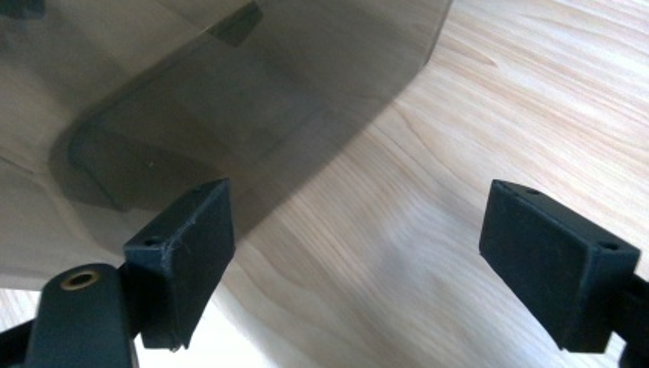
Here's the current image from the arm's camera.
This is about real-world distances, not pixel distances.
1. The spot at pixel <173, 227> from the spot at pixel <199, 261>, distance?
About 1.2 centimeters.
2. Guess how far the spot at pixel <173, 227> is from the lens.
About 6.9 centimeters.
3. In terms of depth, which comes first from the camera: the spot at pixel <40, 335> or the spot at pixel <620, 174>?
The spot at pixel <40, 335>.
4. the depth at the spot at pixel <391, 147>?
About 16.0 centimeters.
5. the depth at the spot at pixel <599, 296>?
About 6.4 centimeters.
